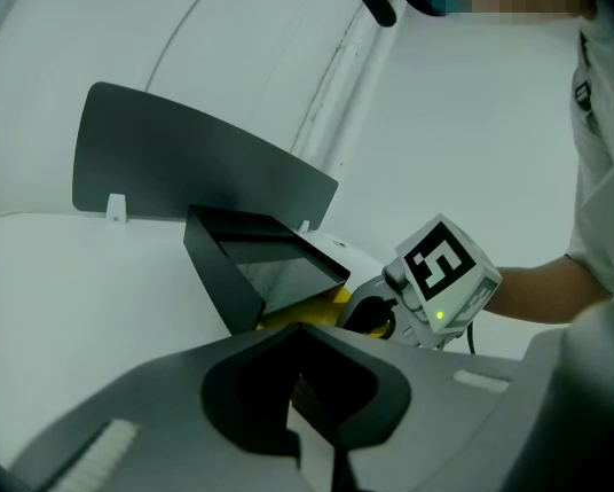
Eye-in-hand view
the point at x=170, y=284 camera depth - 0.197 metres
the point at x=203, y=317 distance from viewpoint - 0.186 metres
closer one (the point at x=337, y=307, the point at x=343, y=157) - The point at x=337, y=307
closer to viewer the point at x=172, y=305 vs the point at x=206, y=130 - The point at x=172, y=305
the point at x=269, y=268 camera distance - 0.241 metres
